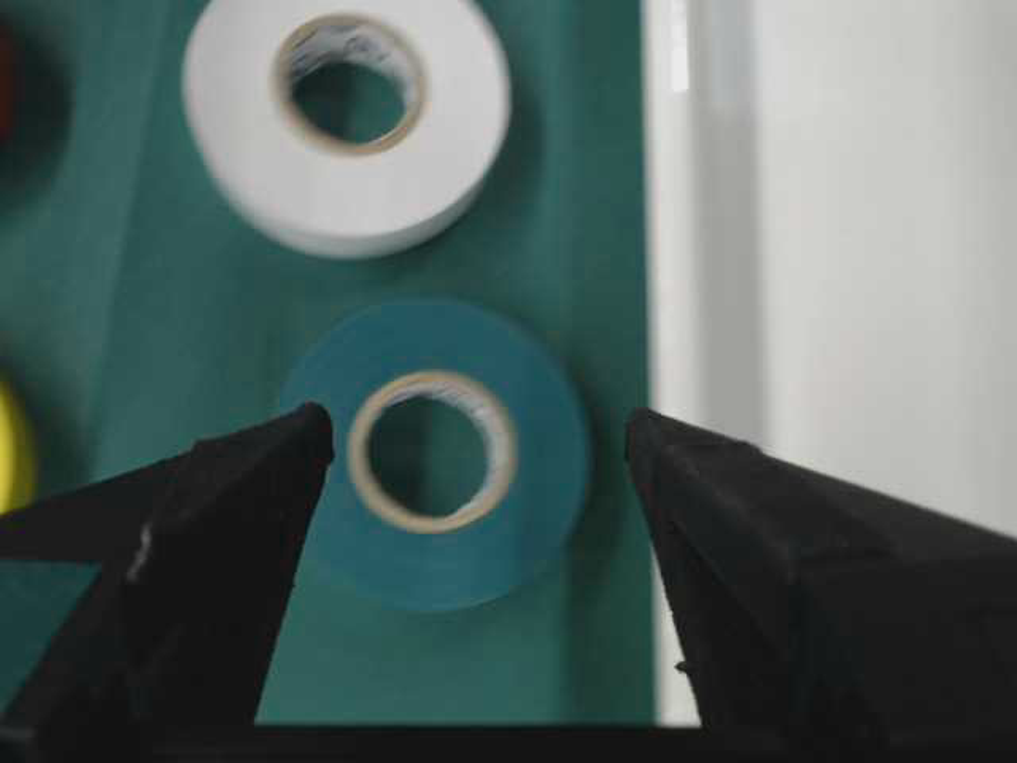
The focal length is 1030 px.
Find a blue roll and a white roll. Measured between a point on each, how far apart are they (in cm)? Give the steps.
Blue roll: at (453, 353), depth ≈ 24.0 cm
White roll: at (323, 194), depth ≈ 24.1 cm
Offset in the image plane ≈ 4.8 cm
Depth offset = 24.1 − 24.0 = 0.1 cm
Total distance = √(offset in the image plane² + depth offset²) = √(4.8² + 0.1²) = 4.8 cm
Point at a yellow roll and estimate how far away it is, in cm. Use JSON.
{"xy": [23, 484], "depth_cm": 22.8}
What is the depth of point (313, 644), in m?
0.240
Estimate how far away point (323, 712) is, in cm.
23.7
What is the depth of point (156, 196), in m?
0.255
